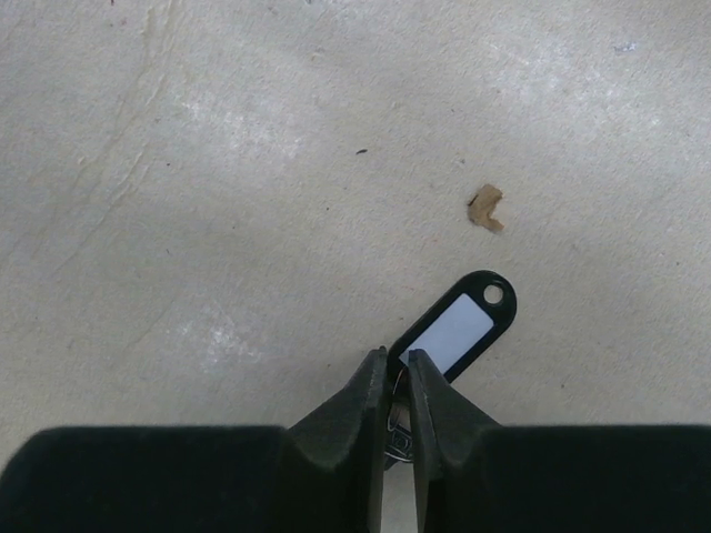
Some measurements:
- What distance separates the point at (198, 213) from the camera? Measure in centimeters.
- I'd estimate 15.4 cm.
- how far away is the point at (359, 242) from the camera in this shot
Measure in centimeters.
- Around 15.1 cm.
- Distance of the point at (366, 205) from the lens? Measure in centimeters.
- Looks like 15.0 cm.
- Less than 40 cm from the camera: is that where the point at (68, 349) is? (yes/no)
- yes
- Find the depth of the point at (290, 120). Measure in centimeters.
- I'd say 15.0 cm.
- Is the point at (689, 403) more than 20 cm from where the picture was taken? (yes/no)
- no
- how far the point at (366, 205) from the point at (247, 136)
Measure in centimeters.
- Looks like 4.2 cm.
